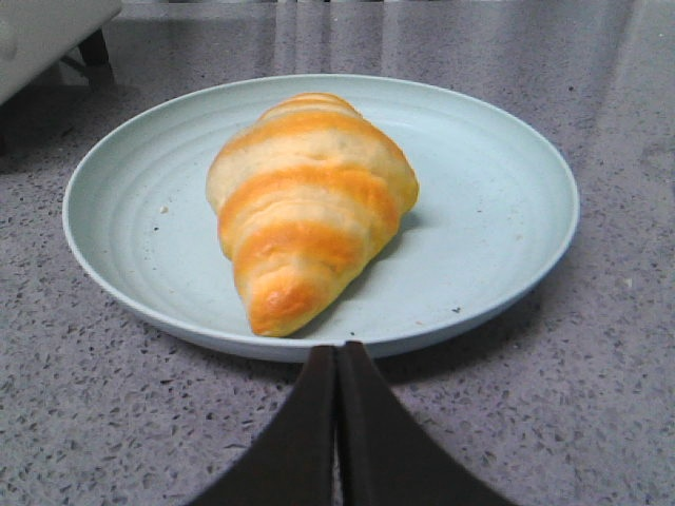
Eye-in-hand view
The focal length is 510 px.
* **the bread located at (x=307, y=206) width estimate:** 77 mm.
* **camera-nearest of the pale green plate located at (x=497, y=242) and the bread located at (x=307, y=206):** The bread.
